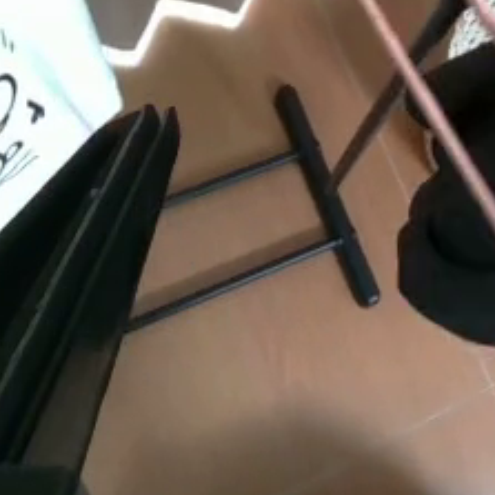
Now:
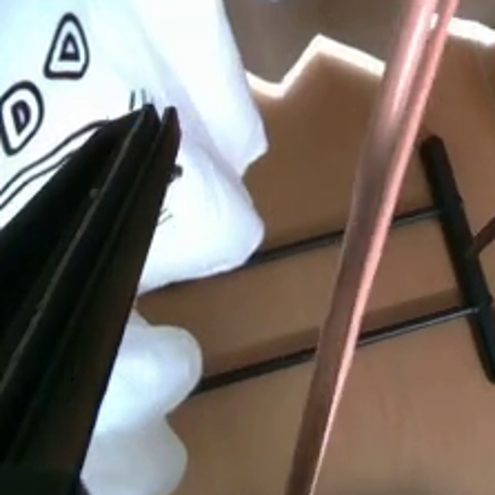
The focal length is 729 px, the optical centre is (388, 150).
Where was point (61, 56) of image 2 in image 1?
out of view
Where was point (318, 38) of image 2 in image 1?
out of view
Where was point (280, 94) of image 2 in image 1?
[135, 57]
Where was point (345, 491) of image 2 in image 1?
[235, 420]
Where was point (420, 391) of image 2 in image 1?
[295, 322]
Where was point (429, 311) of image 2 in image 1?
[297, 248]
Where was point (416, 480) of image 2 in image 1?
[299, 403]
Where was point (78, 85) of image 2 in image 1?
out of view
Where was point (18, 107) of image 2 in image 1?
out of view
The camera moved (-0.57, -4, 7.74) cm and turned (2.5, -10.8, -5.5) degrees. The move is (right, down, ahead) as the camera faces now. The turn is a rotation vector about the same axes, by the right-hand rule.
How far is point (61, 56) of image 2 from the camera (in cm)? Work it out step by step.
Match in image 1: out of view, so can't triangulate
Depth by eye ≈ 32.4 cm
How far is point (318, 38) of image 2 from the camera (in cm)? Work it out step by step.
Match in image 1: out of view, so can't triangulate
Depth by eye ≈ 123.2 cm
